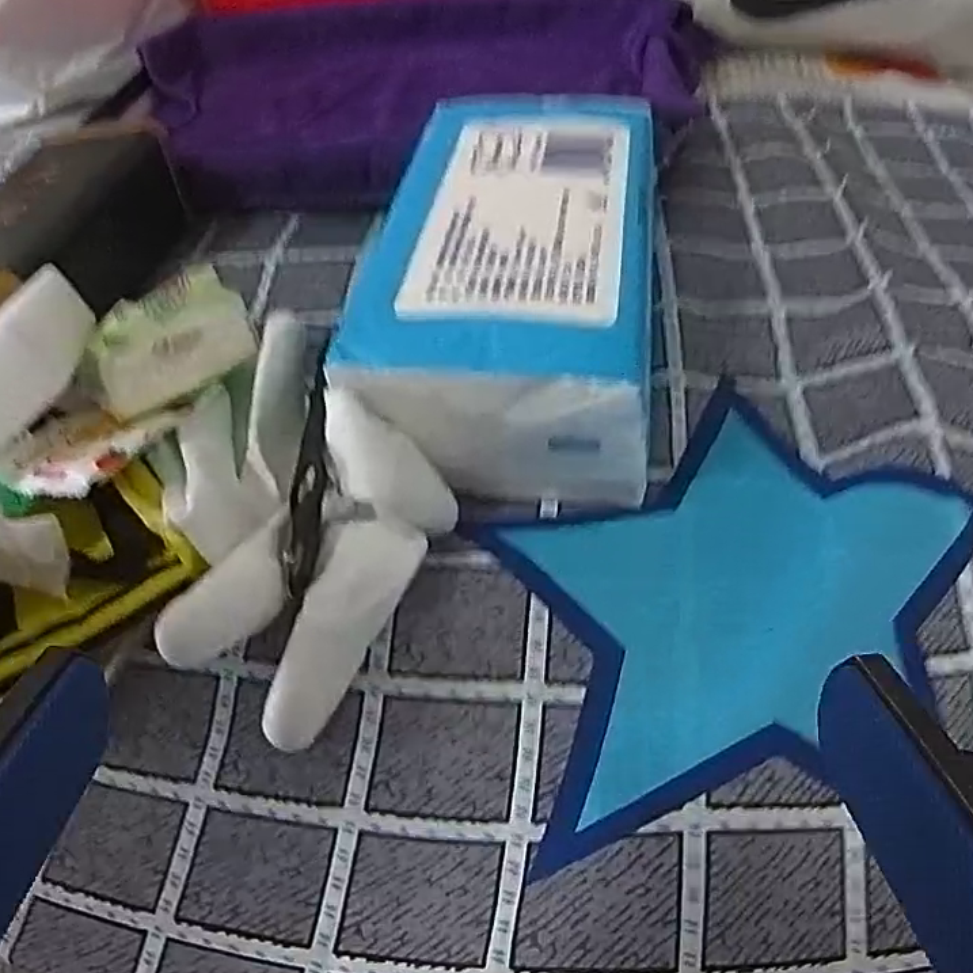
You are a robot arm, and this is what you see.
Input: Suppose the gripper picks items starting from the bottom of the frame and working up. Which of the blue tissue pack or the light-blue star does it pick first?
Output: the light-blue star
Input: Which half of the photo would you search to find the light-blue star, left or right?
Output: right
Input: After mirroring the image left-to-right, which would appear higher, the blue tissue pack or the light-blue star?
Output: the blue tissue pack
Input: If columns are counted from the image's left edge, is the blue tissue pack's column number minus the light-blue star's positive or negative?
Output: negative
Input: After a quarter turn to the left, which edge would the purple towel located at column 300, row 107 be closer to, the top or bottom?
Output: bottom
